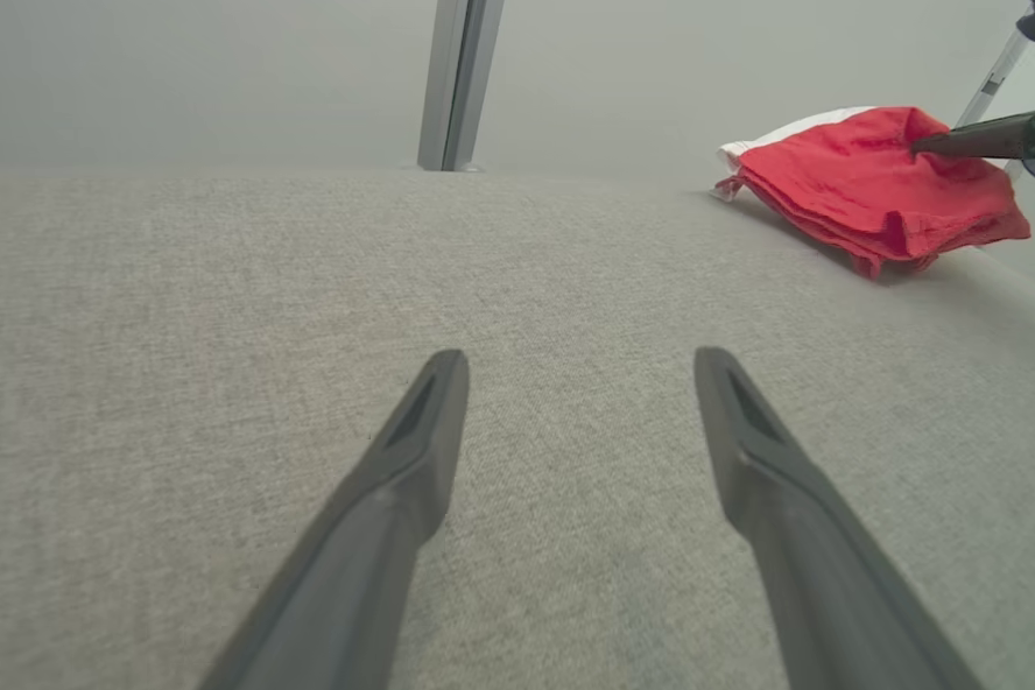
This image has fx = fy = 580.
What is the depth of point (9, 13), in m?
0.37
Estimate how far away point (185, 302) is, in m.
0.19
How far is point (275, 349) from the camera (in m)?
0.18
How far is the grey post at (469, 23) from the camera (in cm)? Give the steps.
True size: about 6.1 cm
Endpoints: (436, 18), (497, 28)
Size in the image = sqrt((497 - 436)^2 + (28 - 18)^2) = 62 px
Depth = focal length * true size / size in the image = 580 * 6.1 / 62 = 57.1 cm
